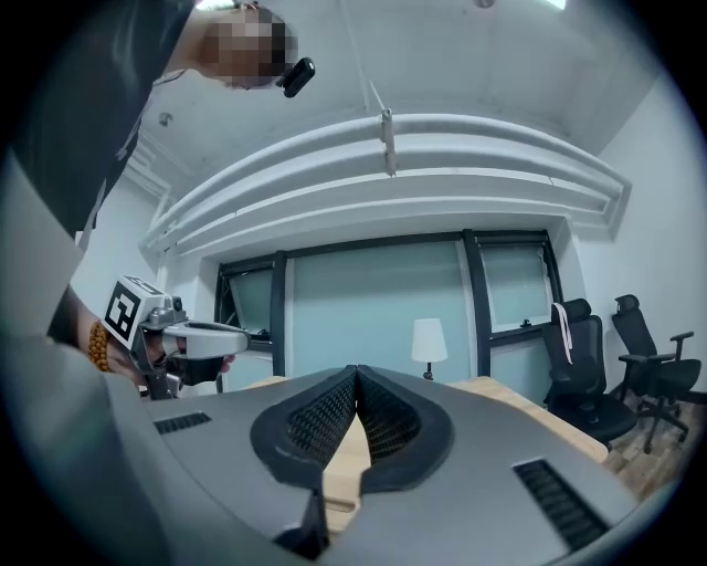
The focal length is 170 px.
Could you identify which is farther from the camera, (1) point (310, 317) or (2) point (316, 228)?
(1) point (310, 317)

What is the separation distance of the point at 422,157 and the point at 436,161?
0.304ft

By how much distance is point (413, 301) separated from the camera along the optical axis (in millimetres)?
1208

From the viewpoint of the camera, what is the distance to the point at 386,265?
4.247 feet

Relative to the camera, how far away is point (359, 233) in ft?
3.988

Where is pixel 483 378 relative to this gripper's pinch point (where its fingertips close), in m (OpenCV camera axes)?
(0.736, 0.486, 0.634)

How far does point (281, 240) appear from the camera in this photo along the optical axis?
1.254 metres

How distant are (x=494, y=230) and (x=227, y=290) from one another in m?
2.757

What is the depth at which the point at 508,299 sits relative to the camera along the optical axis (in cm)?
103.6

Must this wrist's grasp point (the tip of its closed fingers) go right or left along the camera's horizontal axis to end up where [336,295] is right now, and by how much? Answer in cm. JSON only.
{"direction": "left", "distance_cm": 15.1}

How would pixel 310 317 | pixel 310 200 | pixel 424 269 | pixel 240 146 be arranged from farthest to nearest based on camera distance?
pixel 310 317
pixel 424 269
pixel 310 200
pixel 240 146

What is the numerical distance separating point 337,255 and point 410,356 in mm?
988

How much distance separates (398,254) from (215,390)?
2404mm

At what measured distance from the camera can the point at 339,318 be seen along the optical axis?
130.3 centimetres

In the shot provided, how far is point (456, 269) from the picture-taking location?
1.175 meters

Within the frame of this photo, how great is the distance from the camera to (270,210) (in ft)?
3.761

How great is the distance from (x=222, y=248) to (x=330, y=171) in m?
1.273

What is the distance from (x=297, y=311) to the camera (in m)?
1.392

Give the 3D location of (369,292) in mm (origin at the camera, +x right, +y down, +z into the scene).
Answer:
(106, 62, 1288)

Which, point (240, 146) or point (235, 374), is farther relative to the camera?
point (235, 374)

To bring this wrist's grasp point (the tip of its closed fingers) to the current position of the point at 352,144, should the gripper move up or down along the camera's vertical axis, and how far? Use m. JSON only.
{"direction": "up", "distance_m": 0.754}

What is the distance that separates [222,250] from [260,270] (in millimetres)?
419

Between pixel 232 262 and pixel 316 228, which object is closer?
pixel 316 228

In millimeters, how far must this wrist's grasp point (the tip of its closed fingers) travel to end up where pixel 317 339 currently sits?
1308

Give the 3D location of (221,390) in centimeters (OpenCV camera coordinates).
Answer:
(-153.8, 121.7, 140.3)

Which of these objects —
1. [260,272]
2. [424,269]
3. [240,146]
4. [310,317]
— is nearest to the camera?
[240,146]

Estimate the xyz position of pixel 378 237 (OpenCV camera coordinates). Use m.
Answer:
(0.177, -0.373, 1.276)
